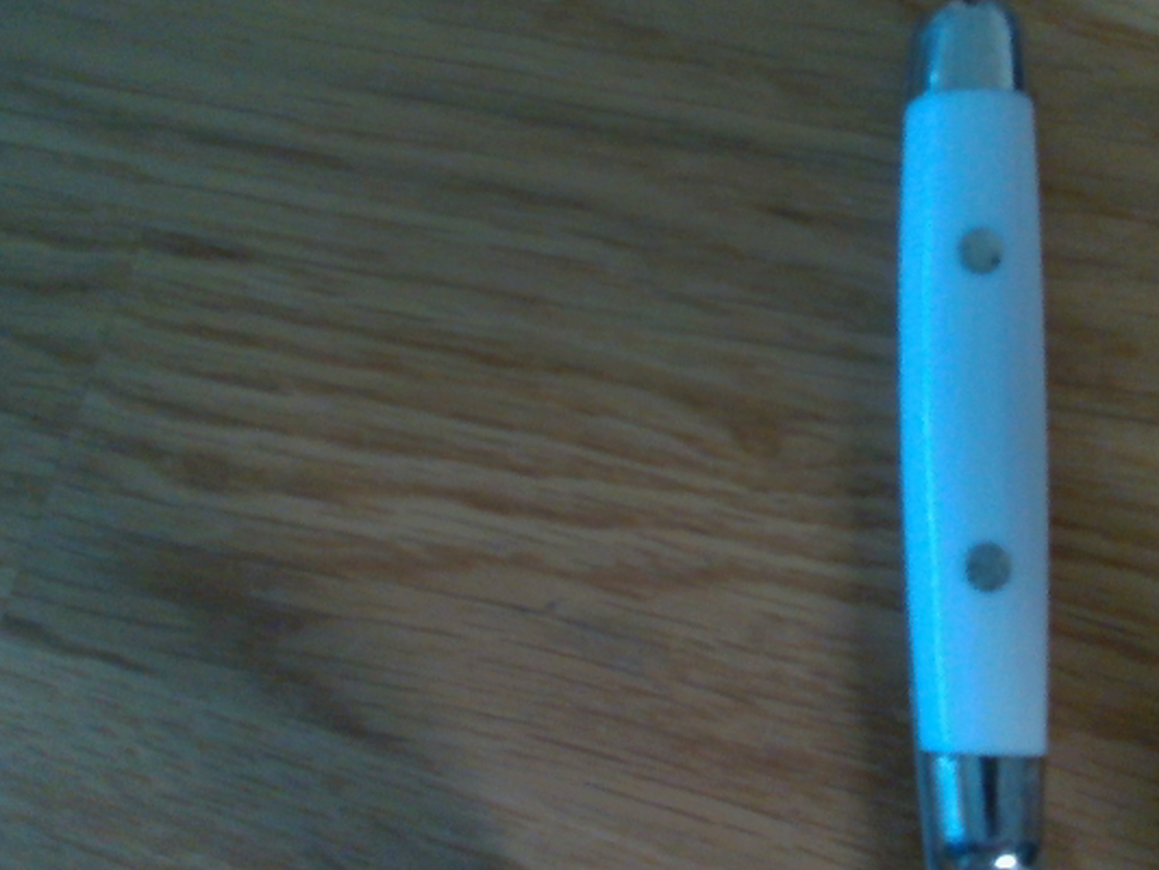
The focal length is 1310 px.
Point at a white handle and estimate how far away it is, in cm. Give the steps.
Location: (975, 427)
Opposite edges: (901, 447), (1047, 445)
Apparent span = sqrt((1047 - 901)^2 + (447 - 445)^2) = 146 px
Real span ≈ 1.5 cm
Distance = focal length * real span / apparent span = 1310 * 1.5 / 146 = 13.5 cm
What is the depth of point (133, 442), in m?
0.159
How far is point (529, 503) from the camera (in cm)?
15.7
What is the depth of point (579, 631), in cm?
15.4
